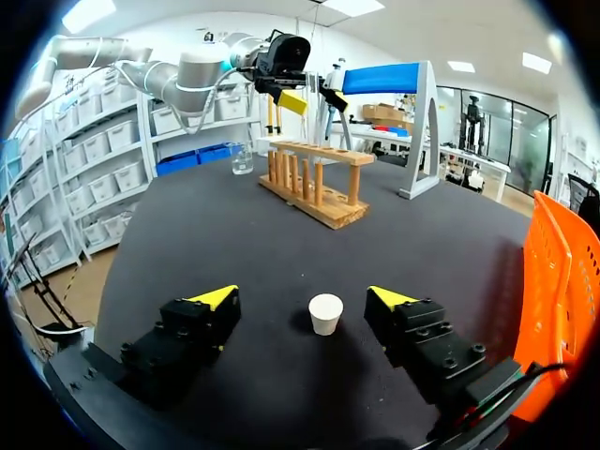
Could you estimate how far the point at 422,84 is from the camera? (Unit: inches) 9.6 inches
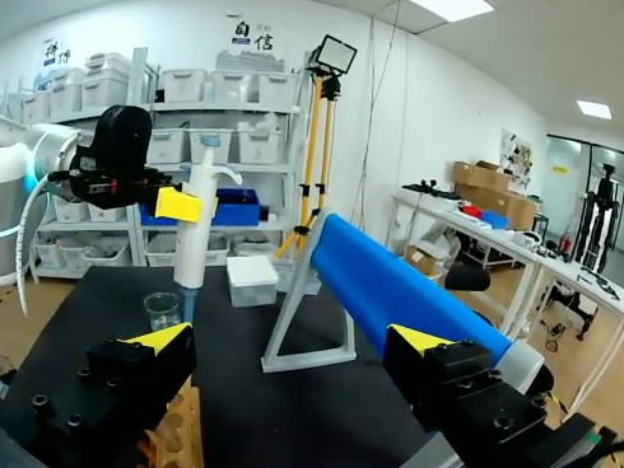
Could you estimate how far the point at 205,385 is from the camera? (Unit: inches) 13.5 inches
